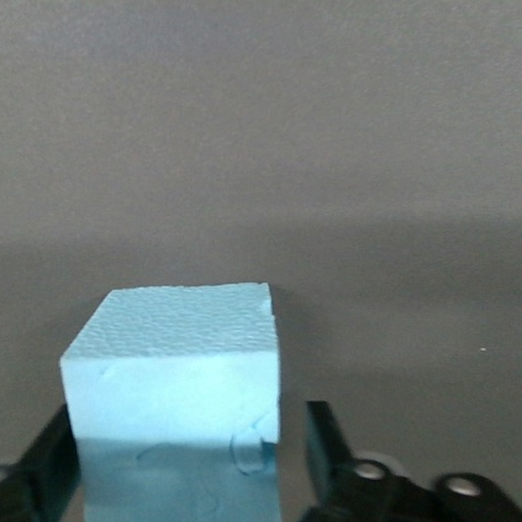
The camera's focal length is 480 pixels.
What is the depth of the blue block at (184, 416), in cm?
13.0
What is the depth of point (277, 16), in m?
0.155
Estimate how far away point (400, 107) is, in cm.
16.1
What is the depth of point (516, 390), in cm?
18.7
